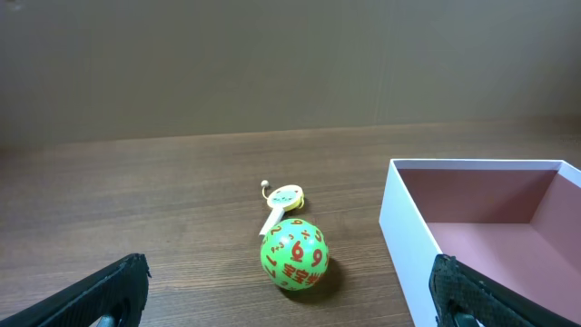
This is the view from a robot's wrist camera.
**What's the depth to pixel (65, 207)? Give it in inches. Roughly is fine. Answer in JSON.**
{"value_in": 16}

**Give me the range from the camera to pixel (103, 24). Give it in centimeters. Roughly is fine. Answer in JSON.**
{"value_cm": 50}

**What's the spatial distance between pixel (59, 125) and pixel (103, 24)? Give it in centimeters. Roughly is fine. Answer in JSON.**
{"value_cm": 23}

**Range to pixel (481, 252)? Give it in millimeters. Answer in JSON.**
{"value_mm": 325}

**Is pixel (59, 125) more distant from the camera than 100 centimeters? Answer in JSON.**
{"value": false}

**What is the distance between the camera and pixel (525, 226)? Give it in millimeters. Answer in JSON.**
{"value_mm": 361}

